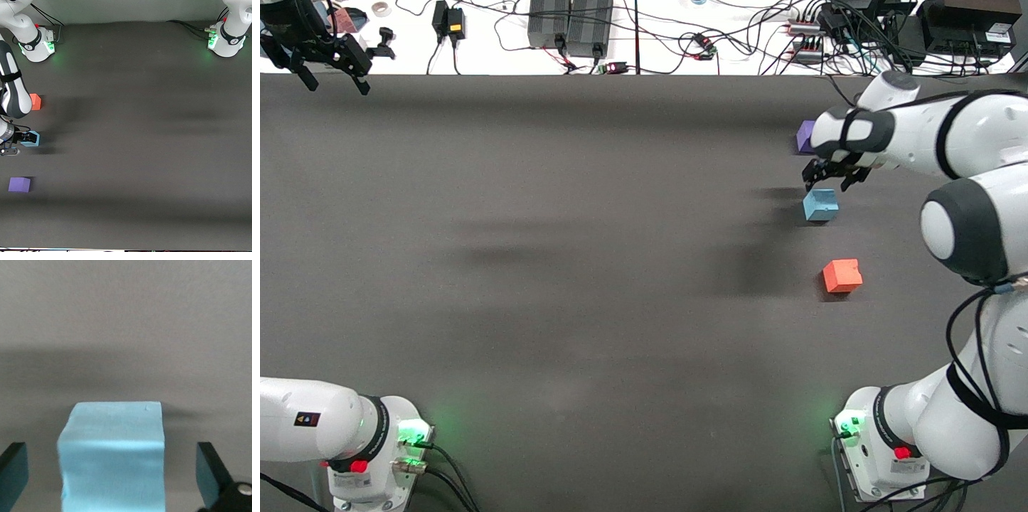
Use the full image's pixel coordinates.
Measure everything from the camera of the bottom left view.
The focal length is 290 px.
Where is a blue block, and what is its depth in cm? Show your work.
Pixel: (113, 458)
Endpoints: (60, 466), (163, 464)
Span in the image = sqrt((163 - 60)^2 + (466 - 464)^2) = 103 px
Actual span ≈ 5.4 cm
Depth = focal length * actual span / span in the image = 290 * 5.4 / 103 = 15.2 cm
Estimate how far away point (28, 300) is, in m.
0.204
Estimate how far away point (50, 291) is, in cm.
20.2
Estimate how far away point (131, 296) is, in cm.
20.2
